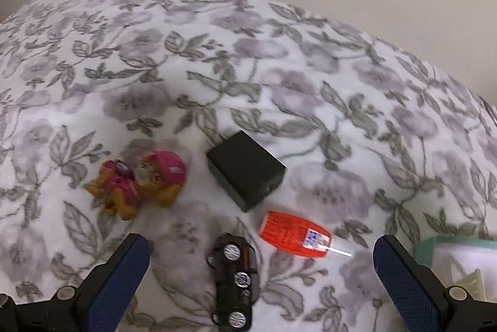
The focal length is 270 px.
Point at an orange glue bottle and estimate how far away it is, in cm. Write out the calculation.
Location: (291, 234)
Edge pixels: (301, 255), (313, 222)
Apparent size = √((313 - 301)² + (255 - 222)²) = 35 px
Real size ≈ 2.6 cm
Distance from the camera = focal length · real size / apparent size = 270 · 2.6 / 35 = 20.1 cm
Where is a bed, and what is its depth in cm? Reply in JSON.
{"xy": [217, 70], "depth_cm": 28.6}
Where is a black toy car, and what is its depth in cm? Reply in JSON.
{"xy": [233, 285], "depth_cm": 15.4}
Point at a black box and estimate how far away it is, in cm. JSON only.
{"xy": [246, 169], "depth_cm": 19.8}
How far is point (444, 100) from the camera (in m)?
0.315
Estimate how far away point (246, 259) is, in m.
0.167
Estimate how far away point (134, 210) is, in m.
0.175
